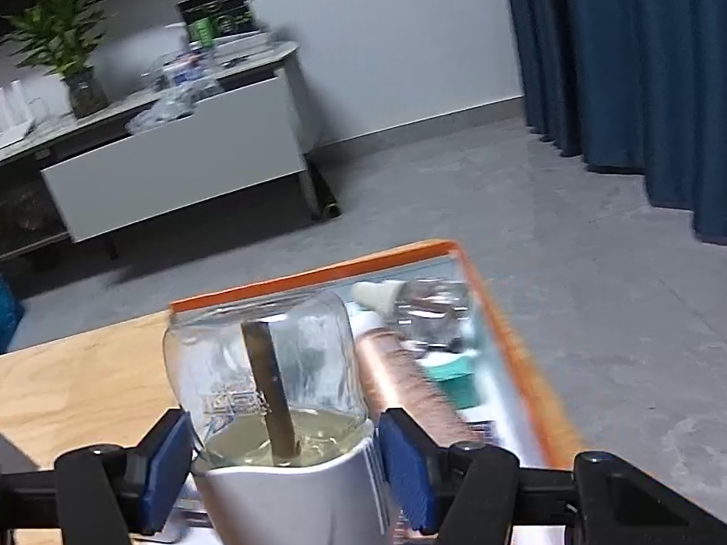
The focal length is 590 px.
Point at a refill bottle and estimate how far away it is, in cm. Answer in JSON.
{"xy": [278, 422], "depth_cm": 11.2}
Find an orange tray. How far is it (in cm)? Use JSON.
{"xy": [512, 345], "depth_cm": 32.4}
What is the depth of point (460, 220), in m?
1.351
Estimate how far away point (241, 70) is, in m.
1.329
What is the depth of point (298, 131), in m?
1.342
